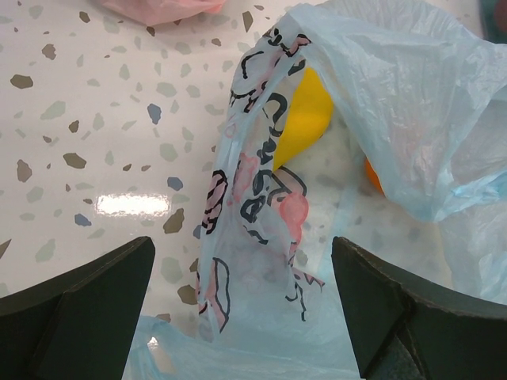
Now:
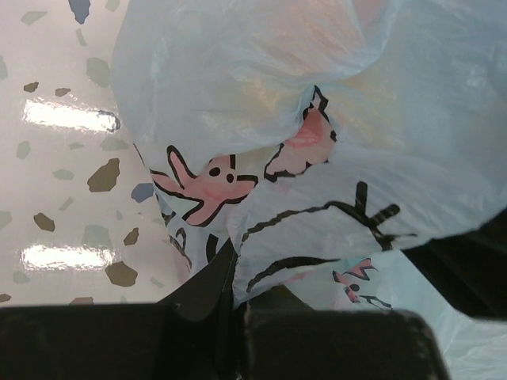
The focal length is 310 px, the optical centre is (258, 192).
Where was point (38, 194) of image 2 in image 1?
[131, 238]
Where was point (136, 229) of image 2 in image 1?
[198, 259]
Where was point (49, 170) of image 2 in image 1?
[138, 220]
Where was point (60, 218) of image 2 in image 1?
hidden
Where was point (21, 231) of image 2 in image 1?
hidden
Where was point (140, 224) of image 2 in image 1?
[200, 255]
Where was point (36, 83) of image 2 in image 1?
[130, 164]
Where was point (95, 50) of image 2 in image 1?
[165, 138]
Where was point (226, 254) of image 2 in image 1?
on the gripper
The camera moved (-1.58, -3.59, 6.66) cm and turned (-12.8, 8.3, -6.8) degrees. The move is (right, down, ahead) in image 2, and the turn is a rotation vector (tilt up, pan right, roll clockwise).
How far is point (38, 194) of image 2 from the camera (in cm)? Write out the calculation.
Match in image 1: (131, 238)
Lens distortion: small
Without the rotation = (131, 238) rotated by (12.8, -8.3, 6.8) degrees = (74, 150)
Shift in y = 150 − 194 = -44 px
Pixels from centre = 150 − 192 = -42 px
Depth = (focal length × move down − pixels from centre × move ahead) ÷ shift = (310 × (-3.59) − (-42) × 6.66) ÷ (-44) = (-1112.9 − (-279.72)) ÷ (-44) = -833.18 ÷ (-44) = 18.9 cm
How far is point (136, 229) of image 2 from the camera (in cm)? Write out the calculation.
Match in image 1: (198, 259)
Lens distortion: small
Without the rotation = (198, 259) rotated by (12.8, -8.3, 6.8) degrees = (148, 180)
Shift in y = 180 − 229 = -49 px
Pixels from centre = 180 − 192 = -12 px
Depth = (focal length × move down − pixels from centre × move ahead) ÷ shift = (310 × (-3.59) − (-12) × 6.66) ÷ (-49) = (-1112.9 − (-79.92)) ÷ (-49) = -1032.98 ÷ (-49) = 21.1 cm
